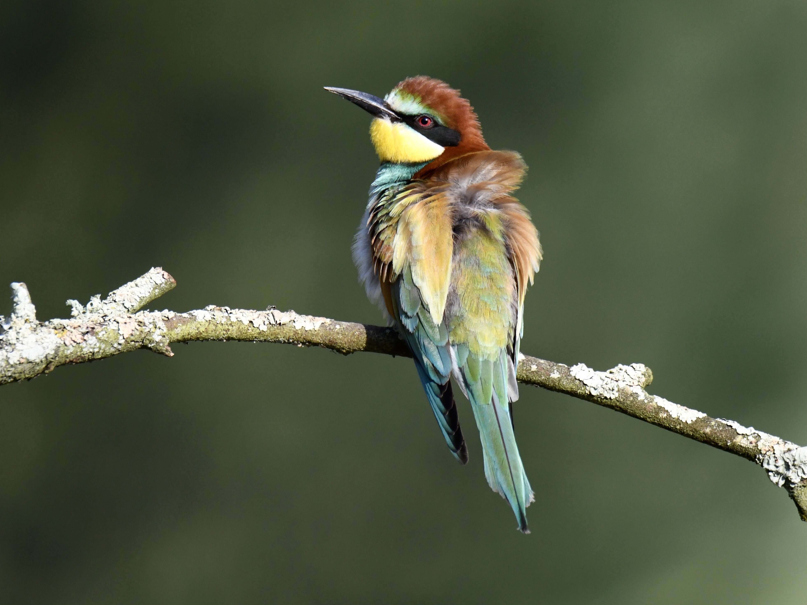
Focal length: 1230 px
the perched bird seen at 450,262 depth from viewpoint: 53.4 centimeters
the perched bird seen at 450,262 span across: 7.9 centimeters
